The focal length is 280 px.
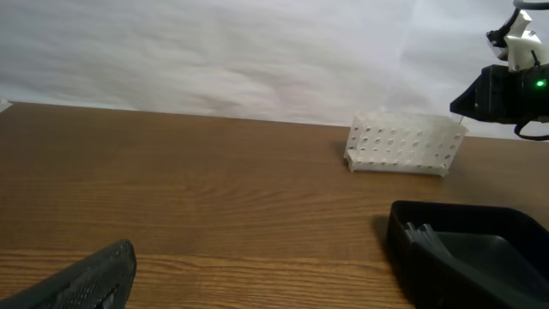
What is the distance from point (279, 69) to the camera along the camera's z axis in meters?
0.578

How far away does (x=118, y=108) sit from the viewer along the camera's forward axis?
0.615 meters

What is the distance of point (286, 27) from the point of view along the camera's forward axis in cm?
53.7

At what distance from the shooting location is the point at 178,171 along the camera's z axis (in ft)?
1.424

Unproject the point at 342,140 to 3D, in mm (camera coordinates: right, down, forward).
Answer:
(154, -32, 585)

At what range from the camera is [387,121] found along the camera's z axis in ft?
1.502

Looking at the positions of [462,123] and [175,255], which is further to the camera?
[462,123]

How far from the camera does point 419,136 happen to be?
45.5cm

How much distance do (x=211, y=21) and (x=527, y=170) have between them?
2.252ft

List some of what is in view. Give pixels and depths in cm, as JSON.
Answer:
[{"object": "perforated rack", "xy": [402, 142], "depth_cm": 46.0}, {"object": "tray", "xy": [467, 250], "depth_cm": 33.8}]

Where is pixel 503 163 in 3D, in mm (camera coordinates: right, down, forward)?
(476, 16, 560)

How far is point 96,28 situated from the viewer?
53.3 cm

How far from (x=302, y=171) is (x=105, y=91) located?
460mm

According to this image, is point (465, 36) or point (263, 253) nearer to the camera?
point (263, 253)

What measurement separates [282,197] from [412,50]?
0.422m

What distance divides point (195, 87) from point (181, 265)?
1.336 feet

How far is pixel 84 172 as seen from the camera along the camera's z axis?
16.13 inches

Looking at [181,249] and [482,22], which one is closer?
[181,249]
